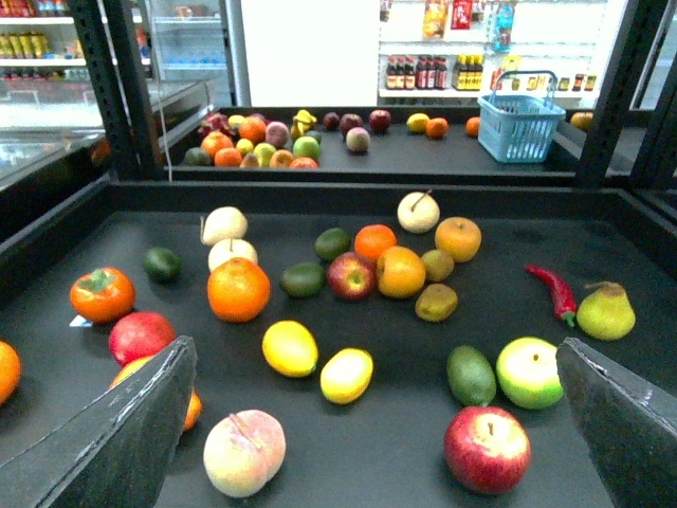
From where the picture was taken, the red chili near 555,288 is about 72.7 centimetres away.
The straight-line distance between the lemon near 348,375 and the red chili near 555,288 is 43.2 centimetres.
The pear near 605,311 sits 60.8 centimetres from the camera.
